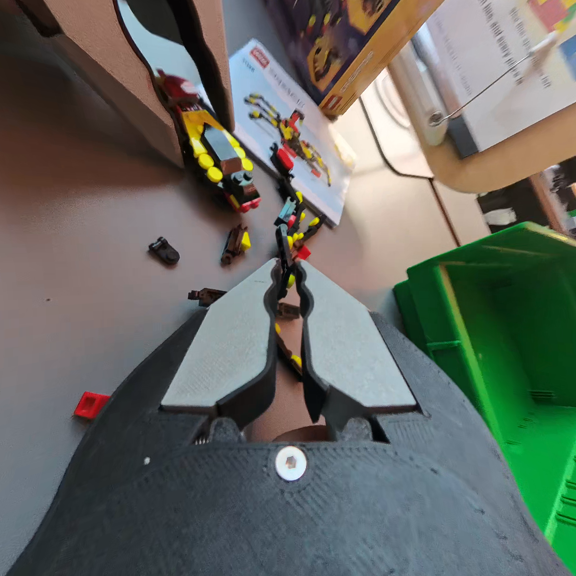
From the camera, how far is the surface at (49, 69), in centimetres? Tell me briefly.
The distance from the camera to the surface at (49, 69) is 12.4 cm.
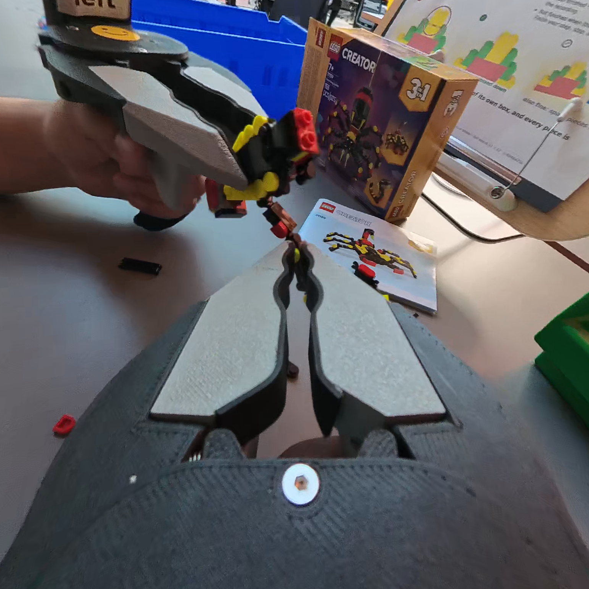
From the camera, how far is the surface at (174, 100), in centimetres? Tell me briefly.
The distance from the camera to the surface at (174, 100) is 14.0 cm.
